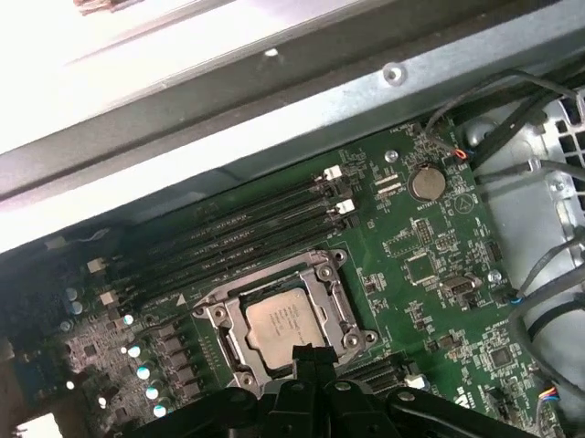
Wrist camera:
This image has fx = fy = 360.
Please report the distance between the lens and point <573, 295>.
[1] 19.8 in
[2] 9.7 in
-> 2
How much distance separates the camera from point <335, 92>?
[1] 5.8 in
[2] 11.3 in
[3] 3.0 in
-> 3
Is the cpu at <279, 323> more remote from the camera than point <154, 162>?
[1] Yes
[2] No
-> 1
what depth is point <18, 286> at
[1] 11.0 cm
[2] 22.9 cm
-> 2
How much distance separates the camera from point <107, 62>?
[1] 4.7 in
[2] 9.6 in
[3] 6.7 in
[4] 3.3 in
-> 2
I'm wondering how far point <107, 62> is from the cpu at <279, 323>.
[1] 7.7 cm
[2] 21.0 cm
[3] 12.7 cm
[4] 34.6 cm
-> 2
